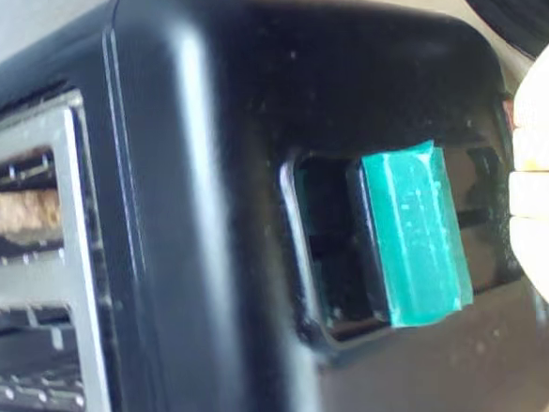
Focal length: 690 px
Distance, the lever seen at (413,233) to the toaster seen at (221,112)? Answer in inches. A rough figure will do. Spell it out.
Three inches.
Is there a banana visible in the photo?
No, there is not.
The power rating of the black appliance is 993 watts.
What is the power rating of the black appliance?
993 watts
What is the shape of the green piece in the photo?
Roughly rectangular
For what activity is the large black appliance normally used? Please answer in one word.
Toasting
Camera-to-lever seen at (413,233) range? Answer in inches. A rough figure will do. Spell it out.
Eleven inches.
